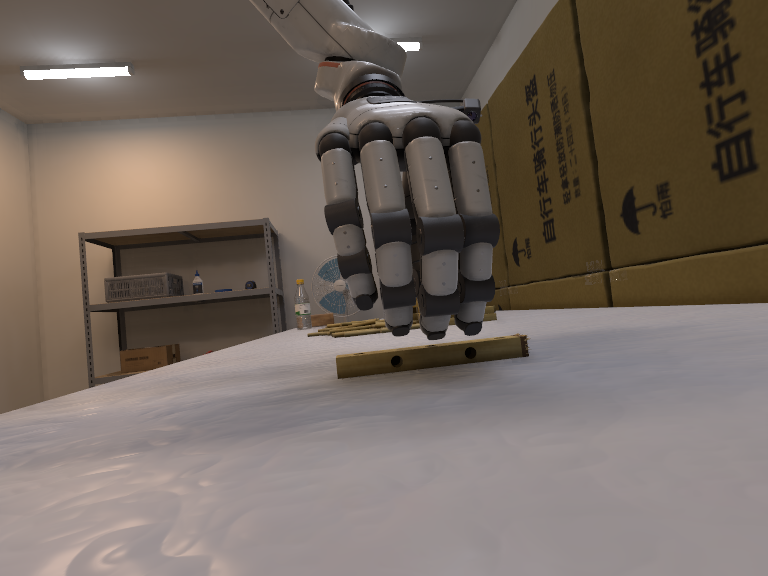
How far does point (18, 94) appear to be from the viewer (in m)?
2.824

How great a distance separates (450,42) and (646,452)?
3.115 m

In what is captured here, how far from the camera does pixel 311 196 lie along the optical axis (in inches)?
133.89

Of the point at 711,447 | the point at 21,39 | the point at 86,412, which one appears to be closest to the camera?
the point at 711,447

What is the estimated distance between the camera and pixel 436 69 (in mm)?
3055

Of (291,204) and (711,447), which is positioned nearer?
(711,447)

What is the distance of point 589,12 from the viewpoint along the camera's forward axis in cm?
97.6

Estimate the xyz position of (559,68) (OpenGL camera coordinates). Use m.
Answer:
(0.453, 0.566, -1.115)

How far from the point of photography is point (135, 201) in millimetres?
3258

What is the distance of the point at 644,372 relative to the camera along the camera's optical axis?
217 mm

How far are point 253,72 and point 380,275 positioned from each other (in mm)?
3082

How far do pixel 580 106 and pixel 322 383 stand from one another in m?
1.040

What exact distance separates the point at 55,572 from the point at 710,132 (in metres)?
0.915

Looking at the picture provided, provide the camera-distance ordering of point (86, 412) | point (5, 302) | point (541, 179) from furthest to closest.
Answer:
point (5, 302)
point (541, 179)
point (86, 412)

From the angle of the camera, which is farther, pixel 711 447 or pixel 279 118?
pixel 279 118

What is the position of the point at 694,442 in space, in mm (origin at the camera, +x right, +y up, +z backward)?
(84, -42, -117)

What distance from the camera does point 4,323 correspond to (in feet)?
9.208

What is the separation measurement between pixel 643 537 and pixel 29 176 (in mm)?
4182

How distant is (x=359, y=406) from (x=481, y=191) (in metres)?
0.150

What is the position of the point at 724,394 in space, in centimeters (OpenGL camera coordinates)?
(12.7, -4.0, -16.1)

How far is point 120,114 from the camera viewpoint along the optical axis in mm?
3212

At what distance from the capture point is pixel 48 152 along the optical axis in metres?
3.214

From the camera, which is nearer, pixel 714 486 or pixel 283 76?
pixel 714 486
